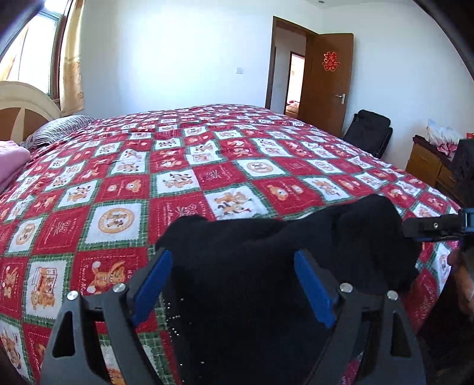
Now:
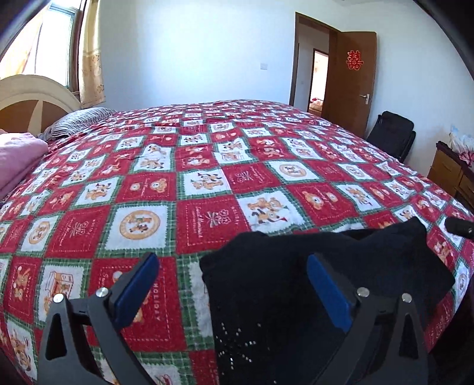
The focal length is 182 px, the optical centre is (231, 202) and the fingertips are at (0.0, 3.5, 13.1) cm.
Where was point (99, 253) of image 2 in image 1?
[80, 247]
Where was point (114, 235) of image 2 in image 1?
[93, 231]
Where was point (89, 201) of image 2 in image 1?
[71, 203]
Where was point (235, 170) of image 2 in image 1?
[204, 170]
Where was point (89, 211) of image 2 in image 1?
[70, 212]
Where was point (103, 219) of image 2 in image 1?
[84, 218]
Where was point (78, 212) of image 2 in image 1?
[61, 213]
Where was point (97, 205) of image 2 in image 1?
[77, 206]
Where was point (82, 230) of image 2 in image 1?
[65, 228]
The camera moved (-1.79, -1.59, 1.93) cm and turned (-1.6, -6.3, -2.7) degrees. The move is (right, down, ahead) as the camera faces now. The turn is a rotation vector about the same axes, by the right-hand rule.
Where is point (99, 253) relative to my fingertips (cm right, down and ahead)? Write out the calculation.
Match in image 1: (80, 247)
Lens distortion: significant, but it mostly cancels in the depth
With the camera's turn undone = (80, 247) rotated by (1.6, 6.3, 2.7) degrees = (110, 232)
Disparity in y = 232 - 253 = -21 px
Pixels from centre = 232 - 202 = 30 px
Depth = (focal length × move down - pixels from centre × move ahead) / disparity = (182 × (-1.59) - 30 × 1.93) / (-21) = (-289.38 - 57.9) / (-21) = -347.28 / (-21) = 16.5 cm
Right of the camera ≈ -15.5 cm
Down from the camera ≈ 6.0 cm
From the fingertips = (right, down, depth) - fingertips = (-15.5, 6.0, 16.5) - (0.0, 3.5, 13.1) = (-15.5, 2.5, 3.4) cm
Between the fingers? no
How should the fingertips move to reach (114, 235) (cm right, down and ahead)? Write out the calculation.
Match in image 1: (93, 231)
Lens distortion: significant, but it mostly cancels in the depth
With the camera's turn undone = (93, 231) rotated by (1.6, 6.3, 2.7) degrees = (122, 218)
Disparity in y = 218 - 235 = -17 px
Pixels from centre = 218 - 202 = 16 px
Depth = (focal length × move down - pixels from centre × move ahead) / disparity = (182 × (-1.59) - 16 × 1.93) / (-17) = (-289.38 - 30.88) / (-17) = -320.26 / (-17) = 18.8 cm
Right of the camera ≈ -14.4 cm
Down from the camera ≈ 4.2 cm
From the fingertips = (right, down, depth) - fingertips = (-14.4, 4.2, 18.8) - (0.0, 3.5, 13.1) = (-14.4, 0.7, 5.7) cm
Between the fingers? no
